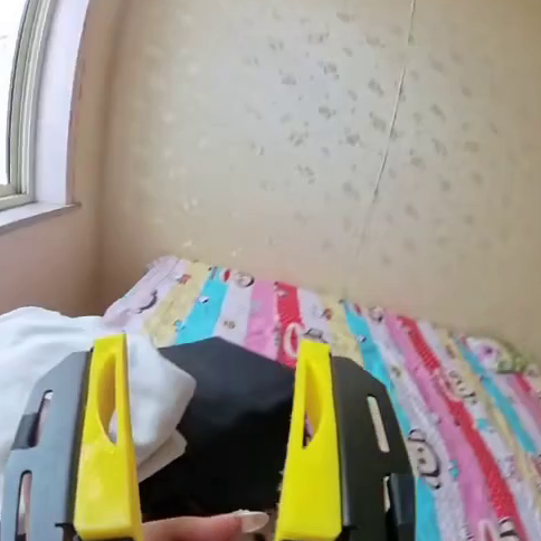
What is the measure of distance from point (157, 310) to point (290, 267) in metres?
0.859

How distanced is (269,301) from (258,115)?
39.37 inches

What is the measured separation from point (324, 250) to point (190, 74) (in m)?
1.246

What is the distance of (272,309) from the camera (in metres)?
1.535

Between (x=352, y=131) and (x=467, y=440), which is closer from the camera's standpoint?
(x=467, y=440)

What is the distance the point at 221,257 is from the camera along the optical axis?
1877 millimetres

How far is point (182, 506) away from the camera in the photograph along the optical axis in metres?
0.416

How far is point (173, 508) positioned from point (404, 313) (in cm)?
177.6

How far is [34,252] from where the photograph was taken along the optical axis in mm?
1253

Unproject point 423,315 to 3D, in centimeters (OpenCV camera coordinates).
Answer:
(96.4, 24.1, 186.3)

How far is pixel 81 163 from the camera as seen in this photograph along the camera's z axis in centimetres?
151.0

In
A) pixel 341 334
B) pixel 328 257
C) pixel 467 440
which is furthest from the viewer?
pixel 328 257

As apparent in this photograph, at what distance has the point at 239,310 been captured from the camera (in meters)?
1.448

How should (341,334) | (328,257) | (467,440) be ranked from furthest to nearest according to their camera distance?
(328,257) → (341,334) → (467,440)

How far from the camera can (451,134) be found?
158.1 cm

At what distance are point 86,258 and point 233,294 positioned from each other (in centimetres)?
95.9

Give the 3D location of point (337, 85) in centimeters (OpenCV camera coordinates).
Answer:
(37.7, -99.9, 157.3)

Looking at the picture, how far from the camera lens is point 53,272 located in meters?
1.421

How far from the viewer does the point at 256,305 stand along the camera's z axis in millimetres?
1536

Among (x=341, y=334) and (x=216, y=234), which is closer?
(x=341, y=334)

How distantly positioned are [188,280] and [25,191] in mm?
1038

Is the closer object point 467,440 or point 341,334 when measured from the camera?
point 467,440

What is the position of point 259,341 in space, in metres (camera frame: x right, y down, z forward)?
(-0.040, 0.283, 1.243)
